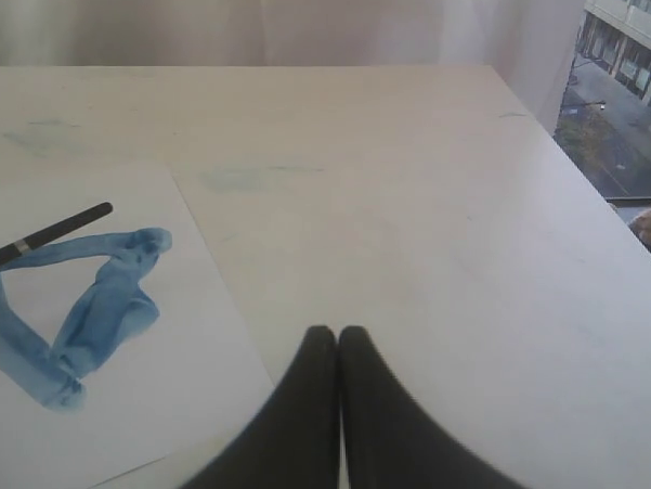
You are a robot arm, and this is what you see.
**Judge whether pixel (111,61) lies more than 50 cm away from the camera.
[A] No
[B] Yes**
[B] Yes

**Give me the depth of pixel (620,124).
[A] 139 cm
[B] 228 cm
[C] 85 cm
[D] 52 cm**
[B] 228 cm

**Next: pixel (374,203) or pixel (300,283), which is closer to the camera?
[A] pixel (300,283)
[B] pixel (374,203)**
[A] pixel (300,283)

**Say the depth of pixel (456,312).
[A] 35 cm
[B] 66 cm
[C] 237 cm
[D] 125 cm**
[A] 35 cm

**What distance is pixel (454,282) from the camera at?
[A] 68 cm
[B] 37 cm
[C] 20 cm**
[B] 37 cm

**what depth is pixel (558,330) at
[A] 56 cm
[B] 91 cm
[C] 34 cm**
[C] 34 cm

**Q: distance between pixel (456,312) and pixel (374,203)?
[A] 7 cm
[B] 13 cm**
[B] 13 cm

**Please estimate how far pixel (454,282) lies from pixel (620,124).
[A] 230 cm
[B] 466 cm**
[A] 230 cm

